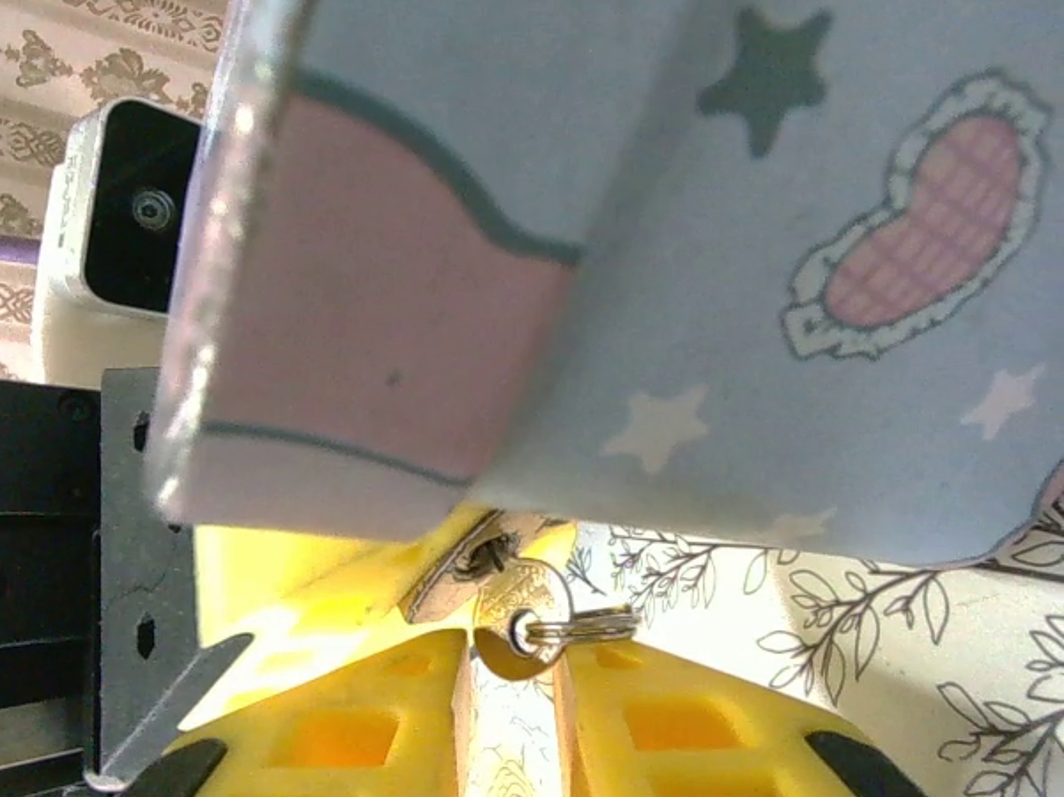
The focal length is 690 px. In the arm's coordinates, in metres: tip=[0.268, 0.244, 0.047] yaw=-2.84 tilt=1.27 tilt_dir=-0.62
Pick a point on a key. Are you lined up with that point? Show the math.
Key: at (501, 645)
Going straight down, the gripper lands at: (511, 659)
Offset right in the picture: about 0.008 m
Offset up in the picture: about 0.001 m
Picture right, in the arm's axes = (cos(yaw), sin(yaw)) = (cos(-2.84), sin(-2.84)) = (-0.955, -0.297)
Picture up, in the arm's axes = (-sin(yaw), cos(yaw)) = (0.297, -0.955)
Move = offset right * picture right + offset up * picture up = 0.008 * (-0.955, -0.297) + 0.001 * (0.297, -0.955) = (-0.007, -0.003) m
New position = tip + move = (0.268, 0.244) + (-0.007, -0.003) = (0.261, 0.241) m
Length of the move = sqrt((-0.007)^2 + (-0.003)^2) = 0.008 m
Lined up (within 0.02 m)? 0.008 < 0.02, so yes
